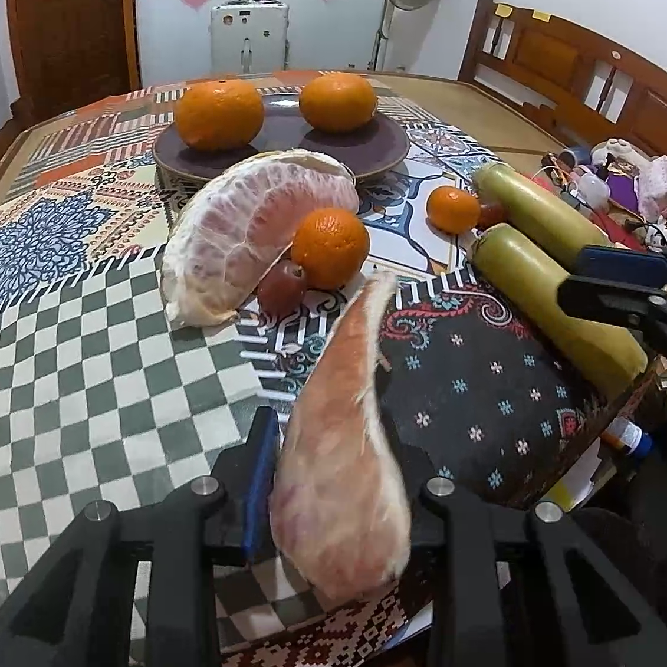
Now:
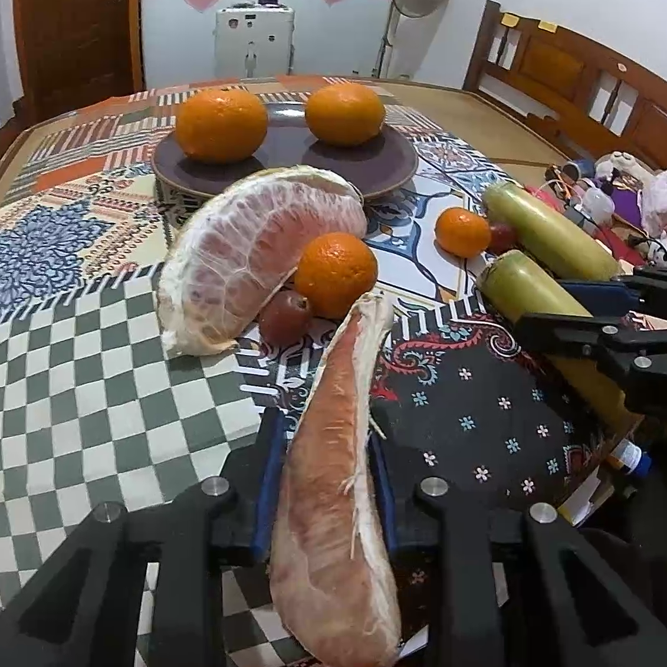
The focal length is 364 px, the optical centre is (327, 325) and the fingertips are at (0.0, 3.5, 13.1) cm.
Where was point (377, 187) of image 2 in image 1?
[369, 169]
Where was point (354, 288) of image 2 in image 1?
[346, 257]
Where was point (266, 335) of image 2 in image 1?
[265, 304]
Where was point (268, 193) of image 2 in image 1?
[265, 173]
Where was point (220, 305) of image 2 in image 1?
[220, 277]
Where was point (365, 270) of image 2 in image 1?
[357, 240]
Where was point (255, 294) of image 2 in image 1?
[253, 267]
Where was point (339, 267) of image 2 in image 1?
[332, 237]
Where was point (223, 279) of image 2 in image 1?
[223, 253]
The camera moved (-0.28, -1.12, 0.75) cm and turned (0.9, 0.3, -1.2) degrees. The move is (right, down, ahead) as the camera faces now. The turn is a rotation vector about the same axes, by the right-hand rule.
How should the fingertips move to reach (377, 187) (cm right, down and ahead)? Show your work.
In image 1: (369, 169)
Lens distortion: too large to triangulate
Depth by eye: about 20.9 cm
Right of the camera: about 3.0 cm
Down from the camera: about -8.4 cm
From the fingertips = (right, down, depth) - fingertips = (3.0, -8.4, 20.9) - (0.0, 3.5, 13.1) = (3.0, -11.9, 7.8) cm
Between the fingers? no
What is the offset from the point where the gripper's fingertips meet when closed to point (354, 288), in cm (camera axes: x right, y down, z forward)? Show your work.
In image 1: (346, 257)
Lens distortion: small
With the camera's turn undone = (346, 257) rotated by (-0.9, -0.3, 1.2) degrees = (345, 263)
Shift in y = 263 - 288 = -25 px
Pixels from centre = 263 - 325 = -62 px
Depth = (focal length * move down - pixels from centre * move ahead) / shift = (364 * (-1.12) - (-62) * 0.75) / (-25) = (-407.68 - (-46.5)) / (-25) = -361.18 / (-25) = 14.4 cm
Right of the camera = (x - centre x) * depth / focal length = (354 - 327) * 14.4 / 364 = 1.1 cm
Down from the camera = (y - centre y) * depth / focal length = (288 - 325) * 14.4 / 364 = -1.5 cm
From the fingertips = (right, down, depth) - fingertips = (1.1, -1.5, 14.4) - (0.0, 3.5, 13.1) = (1.1, -5.0, 1.3) cm
Between the fingers? no
